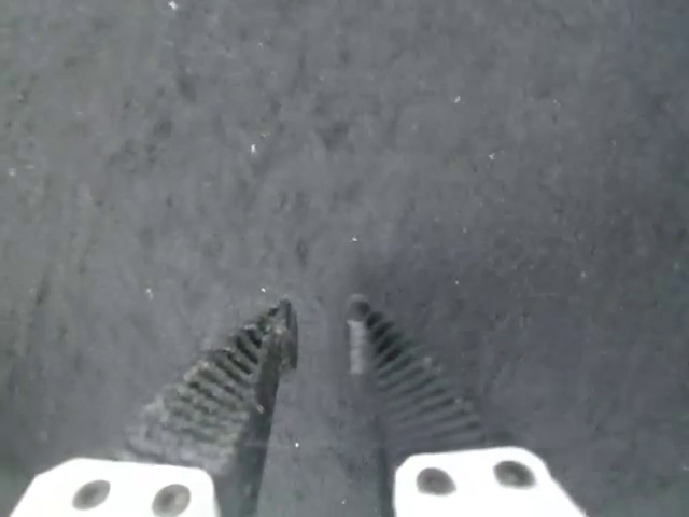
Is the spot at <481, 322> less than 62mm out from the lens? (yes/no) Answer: No.
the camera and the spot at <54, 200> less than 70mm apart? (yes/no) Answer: No.
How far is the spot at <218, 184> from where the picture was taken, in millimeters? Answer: Close to 145mm.
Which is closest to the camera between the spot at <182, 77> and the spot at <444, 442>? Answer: The spot at <444, 442> is closest.
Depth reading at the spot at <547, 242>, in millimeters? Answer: 139mm from the camera.
